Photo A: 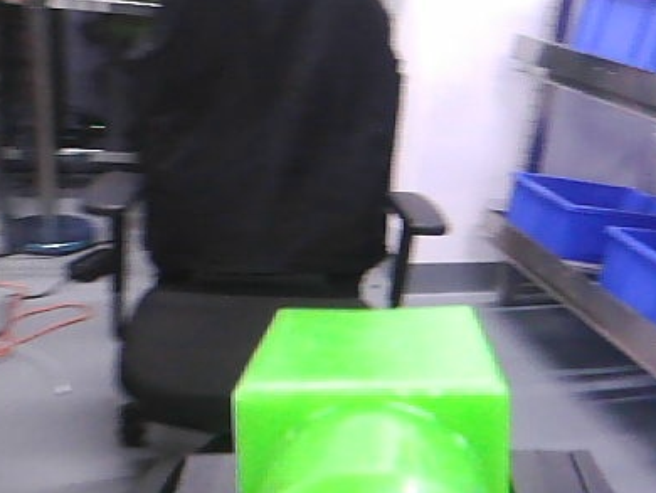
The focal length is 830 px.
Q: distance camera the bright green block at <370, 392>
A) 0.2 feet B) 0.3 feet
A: B) 0.3 feet
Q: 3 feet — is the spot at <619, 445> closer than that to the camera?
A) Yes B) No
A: B) No
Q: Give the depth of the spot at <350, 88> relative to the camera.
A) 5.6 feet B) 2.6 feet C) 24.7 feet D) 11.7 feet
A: A) 5.6 feet
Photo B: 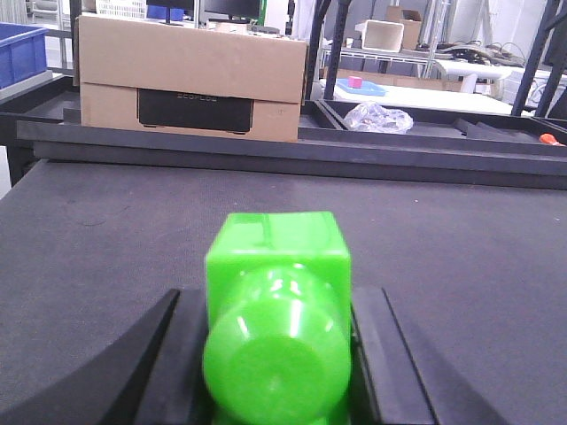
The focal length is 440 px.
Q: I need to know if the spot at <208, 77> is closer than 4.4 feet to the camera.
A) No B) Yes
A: B) Yes
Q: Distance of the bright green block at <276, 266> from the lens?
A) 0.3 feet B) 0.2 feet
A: A) 0.3 feet
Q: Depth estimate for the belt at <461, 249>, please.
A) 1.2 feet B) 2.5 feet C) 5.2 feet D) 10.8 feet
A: B) 2.5 feet
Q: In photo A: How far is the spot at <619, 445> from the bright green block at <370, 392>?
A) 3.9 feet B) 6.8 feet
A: B) 6.8 feet
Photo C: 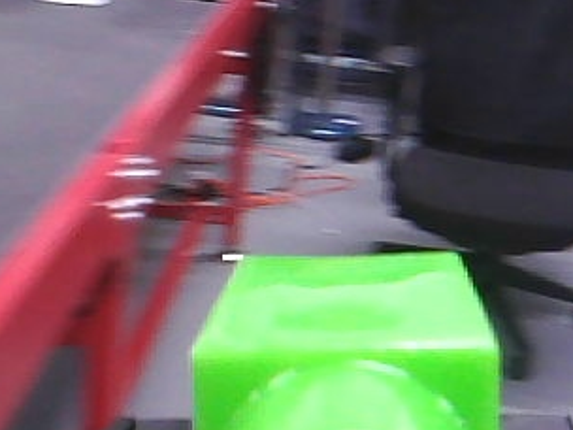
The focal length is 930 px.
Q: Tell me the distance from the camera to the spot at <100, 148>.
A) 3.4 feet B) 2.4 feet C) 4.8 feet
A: A) 3.4 feet
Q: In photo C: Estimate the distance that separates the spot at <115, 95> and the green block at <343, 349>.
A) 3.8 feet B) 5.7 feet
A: A) 3.8 feet
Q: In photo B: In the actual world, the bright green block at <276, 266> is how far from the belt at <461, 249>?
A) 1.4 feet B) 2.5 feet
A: B) 2.5 feet
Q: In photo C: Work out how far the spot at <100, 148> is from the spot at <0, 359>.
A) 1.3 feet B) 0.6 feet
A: A) 1.3 feet
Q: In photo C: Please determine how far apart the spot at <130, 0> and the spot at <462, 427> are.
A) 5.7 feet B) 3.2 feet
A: A) 5.7 feet
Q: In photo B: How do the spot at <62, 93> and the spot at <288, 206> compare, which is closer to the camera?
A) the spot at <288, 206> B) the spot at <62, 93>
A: A) the spot at <288, 206>
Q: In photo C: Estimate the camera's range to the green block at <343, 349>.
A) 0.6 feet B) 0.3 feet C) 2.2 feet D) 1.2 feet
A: B) 0.3 feet
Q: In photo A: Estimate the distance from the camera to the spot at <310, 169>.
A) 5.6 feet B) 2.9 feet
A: A) 5.6 feet
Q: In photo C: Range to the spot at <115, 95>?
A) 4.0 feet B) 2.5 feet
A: A) 4.0 feet
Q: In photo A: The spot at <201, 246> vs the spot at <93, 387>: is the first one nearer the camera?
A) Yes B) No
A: A) Yes
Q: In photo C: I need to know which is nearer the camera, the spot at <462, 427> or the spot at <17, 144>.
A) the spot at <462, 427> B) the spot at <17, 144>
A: A) the spot at <462, 427>
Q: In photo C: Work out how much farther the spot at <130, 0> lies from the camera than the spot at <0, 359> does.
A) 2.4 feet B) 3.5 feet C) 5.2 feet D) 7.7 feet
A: B) 3.5 feet
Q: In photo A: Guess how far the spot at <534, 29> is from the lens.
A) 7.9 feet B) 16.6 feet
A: A) 7.9 feet
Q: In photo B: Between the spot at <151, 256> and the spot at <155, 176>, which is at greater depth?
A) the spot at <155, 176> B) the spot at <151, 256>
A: A) the spot at <155, 176>
